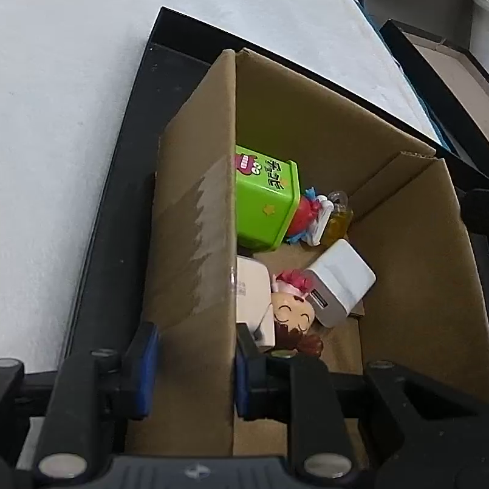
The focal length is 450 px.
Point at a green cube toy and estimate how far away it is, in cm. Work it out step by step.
Location: (266, 184)
Opposite edges: (266, 155), (269, 249)
Size in the image = √((269 - 266)² + (249 - 155)²) = 94 px
Physical size ≈ 5.0 cm
Distance from the camera = focal length × physical size / size in the image = 450 × 5.0 / 94 = 23.9 cm
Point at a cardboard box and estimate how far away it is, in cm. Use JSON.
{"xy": [424, 321], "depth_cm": 22.5}
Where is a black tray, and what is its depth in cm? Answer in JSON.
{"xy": [185, 47], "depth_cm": 34.9}
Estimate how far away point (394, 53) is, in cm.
60.9
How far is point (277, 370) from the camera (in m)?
0.101
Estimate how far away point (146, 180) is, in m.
0.268
